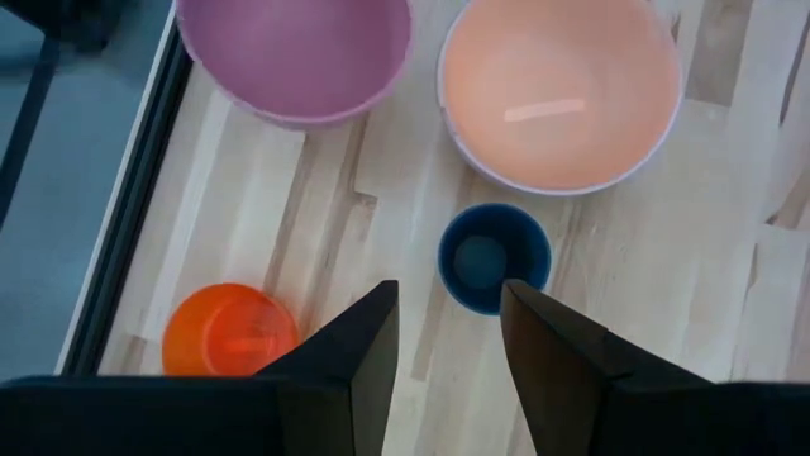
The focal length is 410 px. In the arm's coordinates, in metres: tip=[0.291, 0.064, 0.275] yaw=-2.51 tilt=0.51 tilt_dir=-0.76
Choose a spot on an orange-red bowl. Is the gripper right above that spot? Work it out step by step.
Orange-red bowl: at (230, 332)
Where the gripper would land: (450, 297)
Offset right in the picture: about -0.215 m
Offset up in the picture: about -0.035 m
Picture right, in the arm's axes = (cos(yaw), sin(yaw)) = (cos(-2.51), sin(-2.51)) = (-0.807, -0.590)
Picture up, in the arm's axes = (-sin(yaw), cos(yaw)) = (0.590, -0.807)
Move = offset right * picture right + offset up * picture up = -0.215 * (-0.807, -0.590) + (-0.035) * (0.590, -0.807) = (0.153, 0.155) m
Goal = tip + move = (0.291, 0.064) + (0.153, 0.155) = (0.444, 0.219) m
Length of the move = sqrt(0.153^2 + 0.155^2) = 0.218 m
Lined up (within 0.02 m)? 0.218 >= 0.02, so no
